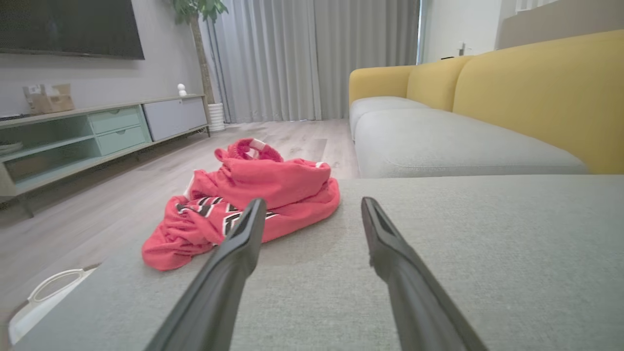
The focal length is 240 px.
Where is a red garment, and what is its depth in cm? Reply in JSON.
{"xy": [293, 184], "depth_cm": 27.6}
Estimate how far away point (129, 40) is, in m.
2.076
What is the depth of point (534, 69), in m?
0.851
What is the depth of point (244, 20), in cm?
335.2
